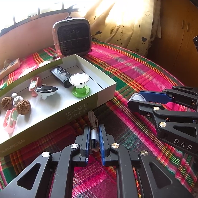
Assess if the spot at pixel (67, 127) is at a larger distance from the camera than the spot at pixel (151, 43). Format: JSON

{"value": false}

Estimate how far from the lens the spot at pixel (33, 128) is. I need it in cm. Format: JSON

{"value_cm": 8.9}

Need depth of the spot at pixel (67, 94) from the camera. I need it in cm. Format: JSON

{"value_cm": 16.7}

Which is farther out, the spot at pixel (150, 101) or the spot at pixel (60, 44)? Format: JSON

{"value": "spot at pixel (60, 44)"}

